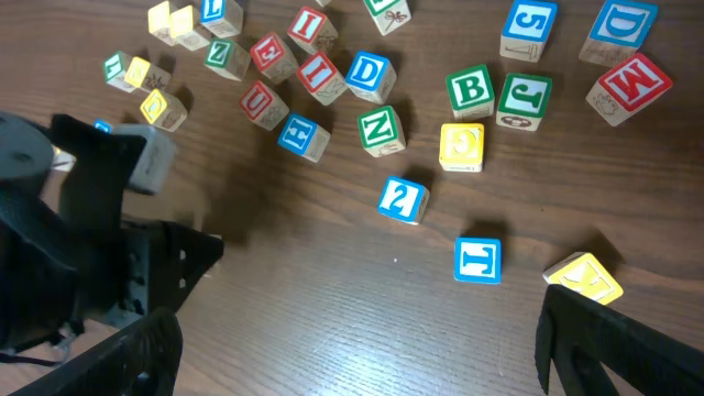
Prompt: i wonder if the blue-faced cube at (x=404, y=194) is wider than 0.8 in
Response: yes

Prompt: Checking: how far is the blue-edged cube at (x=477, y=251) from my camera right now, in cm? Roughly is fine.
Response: 25

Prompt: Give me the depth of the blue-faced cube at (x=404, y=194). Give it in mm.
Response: 270

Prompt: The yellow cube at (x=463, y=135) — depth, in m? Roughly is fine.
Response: 0.26

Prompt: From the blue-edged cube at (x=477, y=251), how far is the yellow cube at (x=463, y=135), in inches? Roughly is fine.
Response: 3

